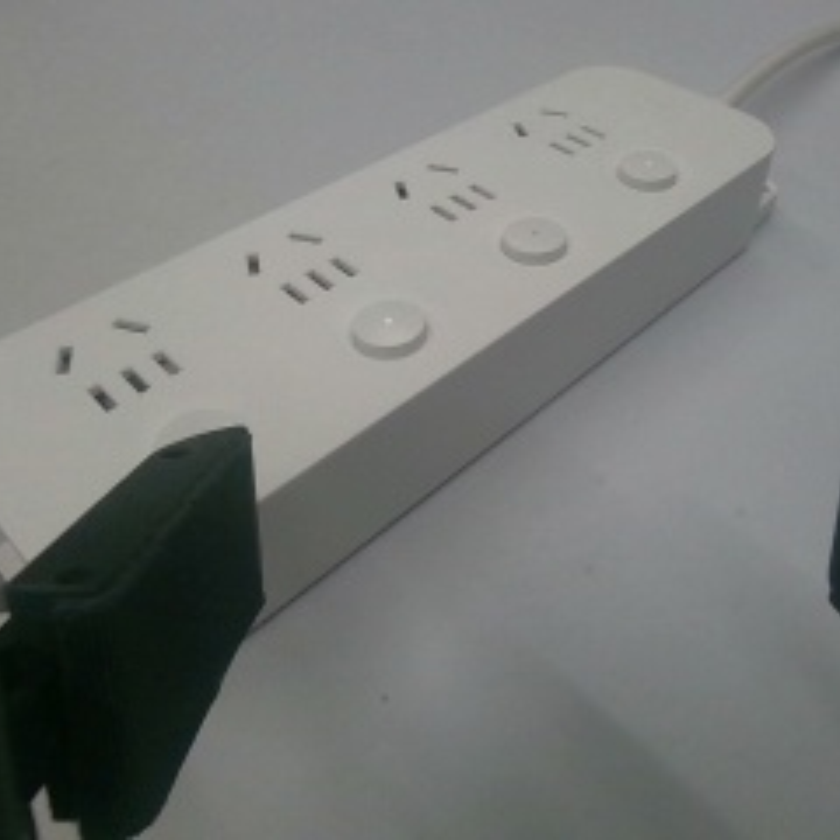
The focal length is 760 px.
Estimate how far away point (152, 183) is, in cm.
23.8
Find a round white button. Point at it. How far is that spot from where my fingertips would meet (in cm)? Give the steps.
Where the fingertips would meet: pixel (521, 464), depth ≈ 11.2 cm
Round white button: pixel (386, 330), depth ≈ 14.5 cm
Forward = object depth - fingertip depth = 14.5 - 11.2 = 3.3 cm
Right of the fingertips ≈ -2.3 cm
Down from the fingertips ≈ -2.3 cm
Straight-line distance = sqrt(forward^2 + right^2 + down^2) = sqrt(3.3^2 + (-2.3)^2 + (-2.3)^2) = 4.6 cm
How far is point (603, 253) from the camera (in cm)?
16.5
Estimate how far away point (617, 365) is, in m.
0.19
